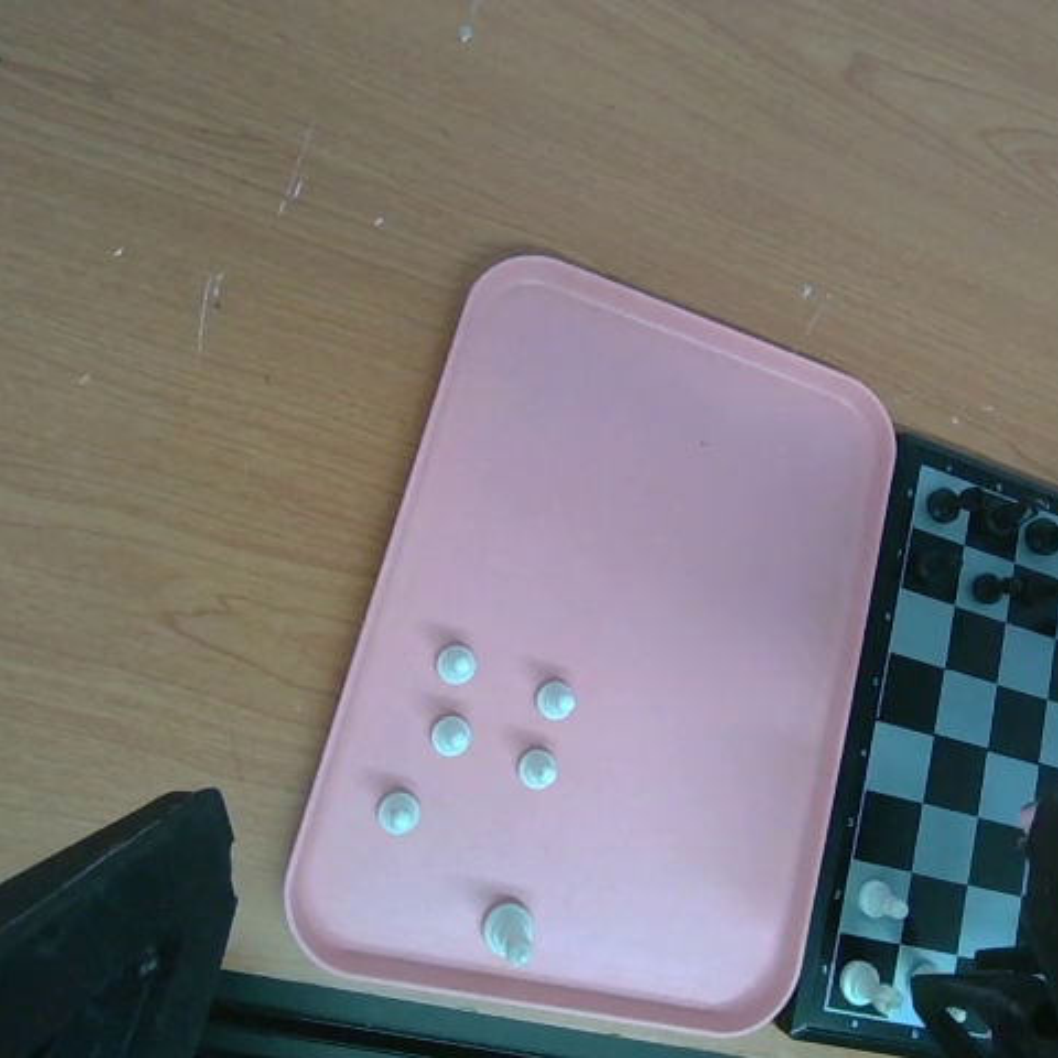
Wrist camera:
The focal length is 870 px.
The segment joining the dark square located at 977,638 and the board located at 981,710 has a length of 4 cm.
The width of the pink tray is 22 cm.
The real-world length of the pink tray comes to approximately 31 cm.
